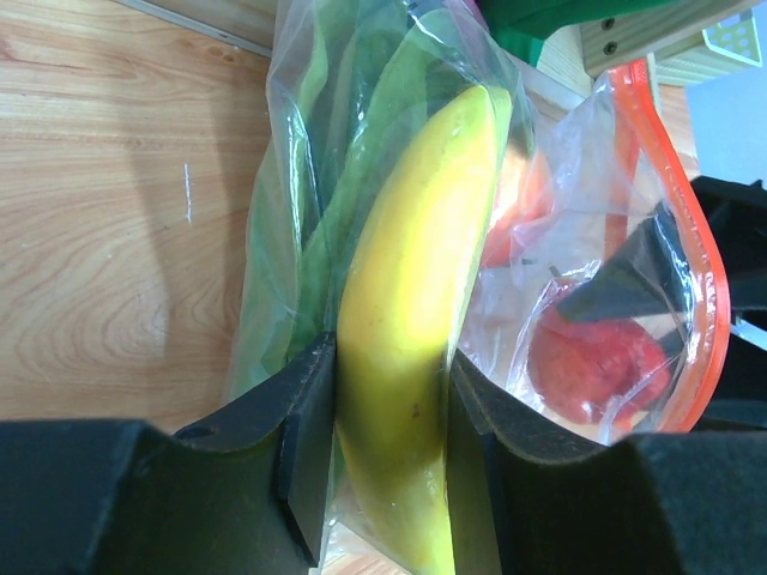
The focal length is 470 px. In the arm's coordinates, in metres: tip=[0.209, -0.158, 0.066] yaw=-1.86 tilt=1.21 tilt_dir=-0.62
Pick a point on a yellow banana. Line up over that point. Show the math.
Yellow banana: pixel (414, 264)
Going straight down, the gripper lands at: (291, 358)
Offset right in the picture: about -0.016 m (measured parallel to the ground, though from here the point appears right of the landing spot)
Offset up in the picture: about 0.020 m
Picture right, in the arm's axes = (cos(yaw), sin(yaw)) = (cos(-1.86), sin(-1.86)) = (-0.285, -0.958)
Picture up, in the arm's axes = (-sin(yaw), cos(yaw)) = (0.958, -0.285)
Move = offset right * picture right + offset up * picture up = -0.016 * (-0.285, -0.958) + 0.020 * (0.958, -0.285) = (0.024, 0.010) m
Goal = tip + move = (0.209, -0.158) + (0.024, 0.010) = (0.233, -0.148) m
Length of the move = sqrt(0.024^2 + 0.010^2) = 0.026 m
Lined up already (within 0.02 m)? 0.026 >= 0.02, so no
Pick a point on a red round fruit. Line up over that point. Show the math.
Red round fruit: pixel (599, 359)
Going straight down, the gripper lands at: (291, 358)
Offset right in the picture: about 0.096 m
Offset up in the picture: about 0.003 m
Picture right, in the arm's axes = (cos(yaw), sin(yaw)) = (cos(-1.86), sin(-1.86)) = (-0.285, -0.958)
Picture up, in the arm's axes = (-sin(yaw), cos(yaw)) = (0.958, -0.285)
Move = offset right * picture right + offset up * picture up = 0.096 * (-0.285, -0.958) + 0.003 * (0.958, -0.285) = (-0.024, -0.093) m
Goal = tip + move = (0.209, -0.158) + (-0.024, -0.093) = (0.185, -0.251) m
Length of the move = sqrt((-0.024)^2 + (-0.093)^2) = 0.096 m
Lined up already (within 0.02 m)? 0.096 >= 0.02, so no
